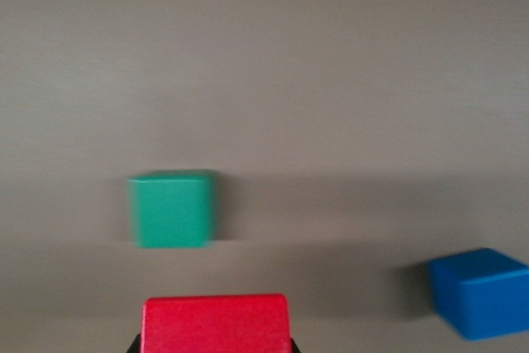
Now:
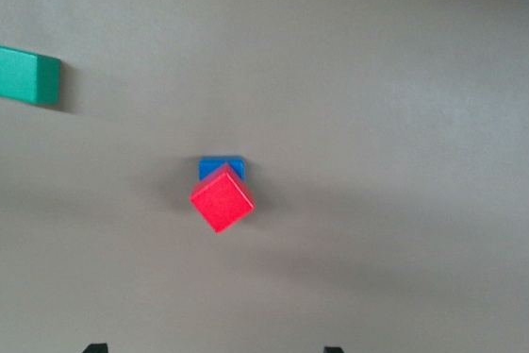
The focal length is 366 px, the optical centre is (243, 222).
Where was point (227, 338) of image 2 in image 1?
out of view
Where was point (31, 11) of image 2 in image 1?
[166, 113]
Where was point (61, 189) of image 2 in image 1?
hidden
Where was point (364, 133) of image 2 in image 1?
out of view
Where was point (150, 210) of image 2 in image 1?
[358, 351]
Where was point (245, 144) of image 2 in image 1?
[495, 232]
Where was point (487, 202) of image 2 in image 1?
out of view
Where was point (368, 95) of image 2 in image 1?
out of view
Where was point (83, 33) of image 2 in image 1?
[240, 125]
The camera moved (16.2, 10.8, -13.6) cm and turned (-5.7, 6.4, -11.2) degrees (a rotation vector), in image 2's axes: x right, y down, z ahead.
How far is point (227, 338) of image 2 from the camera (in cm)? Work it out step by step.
Match in image 1: out of view, so can't triangulate
Estimated depth: about 53.1 cm
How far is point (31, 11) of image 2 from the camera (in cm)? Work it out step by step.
Match in image 1: (166, 113)
Lens distortion: small
Without the rotation = (166, 113) rotated by (5.7, -6.4, 11.2) degrees = (147, 50)
Shift in x = 147 - 31 = 116 px
Pixels from centre = 147 - 243 = -96 px
Depth = (focal length * move right - pixels from centre * move ahead) / shift = (366 * 16.2 - (-96) * (-13.6)) / 116 = (5929.2 - 1305.6) / 116 = 4623.6 / 116 = 39.9 cm
